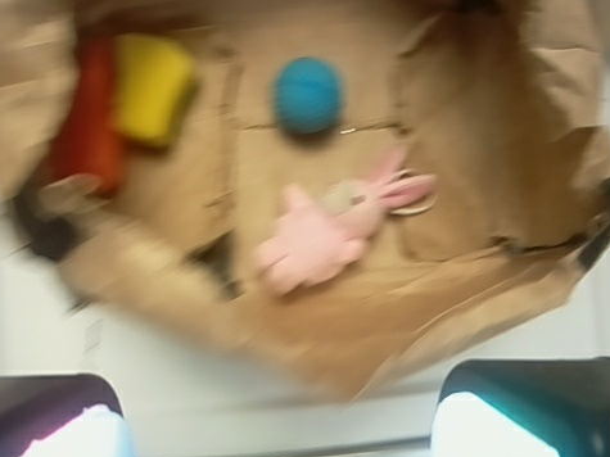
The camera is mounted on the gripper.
Question: Find the distance between the surface at (x=325, y=87) and the surface at (x=427, y=252).
[1] 29mm
[2] 56mm
[3] 15mm
[4] 107mm
Answer: 4

Question: What's the camera's distance to the surface at (x=509, y=349)?
[1] 489mm
[2] 247mm
Answer: 2

Question: More than 630mm between the camera and the surface at (x=493, y=9)?
[1] Yes
[2] No
Answer: 2

Question: How far does the camera sit from the surface at (x=292, y=195)?
[1] 234mm
[2] 479mm
[3] 2010mm
[4] 981mm
Answer: 1

Question: camera to the surface at (x=412, y=218) distance pls
[1] 249mm
[2] 524mm
Answer: 1

Question: Can you tell how far the surface at (x=325, y=87) is from the camera?
[1] 227mm
[2] 121mm
Answer: 1

Question: What's the depth to the surface at (x=427, y=252)?
[1] 706mm
[2] 418mm
[3] 248mm
Answer: 3

